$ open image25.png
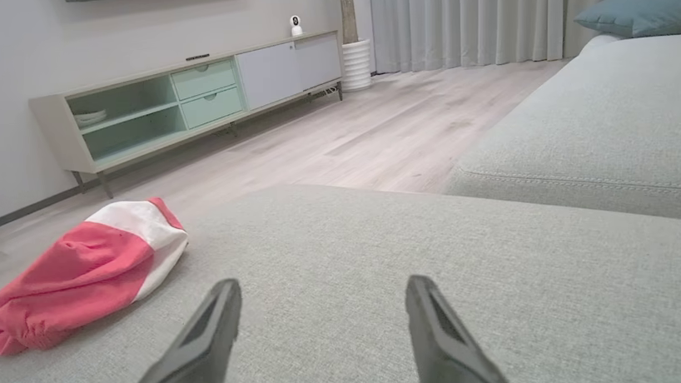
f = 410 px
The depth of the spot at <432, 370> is 3.2 inches.
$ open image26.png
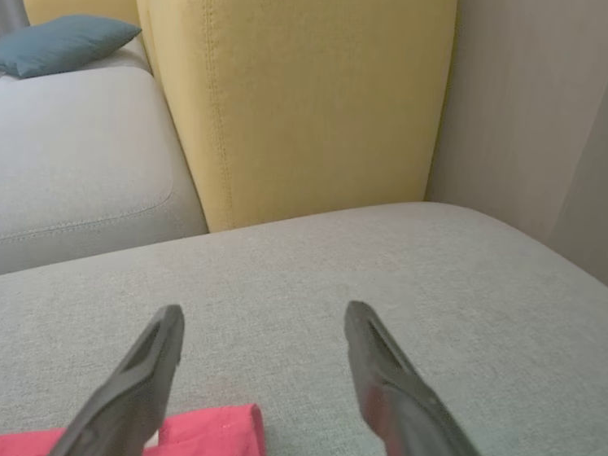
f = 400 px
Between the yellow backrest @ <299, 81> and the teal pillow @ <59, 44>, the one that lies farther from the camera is the teal pillow.
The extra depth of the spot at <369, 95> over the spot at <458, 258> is 5.2 inches.
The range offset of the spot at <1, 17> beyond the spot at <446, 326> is 101.2 inches.
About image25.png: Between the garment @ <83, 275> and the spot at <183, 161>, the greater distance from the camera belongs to the spot at <183, 161>.
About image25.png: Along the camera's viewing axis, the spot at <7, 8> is 73.8 inches out.
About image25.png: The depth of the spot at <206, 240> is 17.1 inches.
